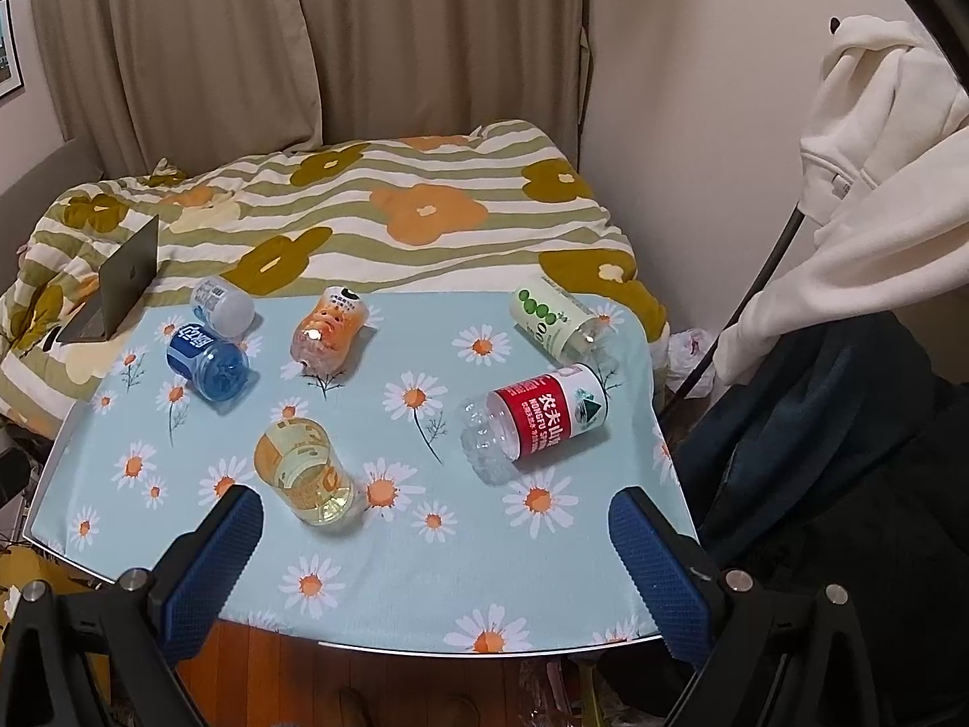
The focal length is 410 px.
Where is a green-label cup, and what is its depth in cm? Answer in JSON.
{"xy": [555, 315], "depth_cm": 39.6}
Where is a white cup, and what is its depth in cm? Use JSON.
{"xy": [222, 304], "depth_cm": 43.9}
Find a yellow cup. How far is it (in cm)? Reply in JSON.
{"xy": [303, 470], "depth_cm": 28.1}
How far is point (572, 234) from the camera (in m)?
0.809
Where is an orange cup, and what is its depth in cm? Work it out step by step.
Pixel: (326, 333)
Opposite edges: (308, 376), (347, 288)
Size in the image = sqrt((347 - 308)^2 + (376 - 288)^2) = 96 px
Physical size: about 10.2 cm
Distance = focal length * physical size / size in the image = 410 * 10.2 / 96 = 43.6 cm
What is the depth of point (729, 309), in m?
0.662
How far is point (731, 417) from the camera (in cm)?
28.4
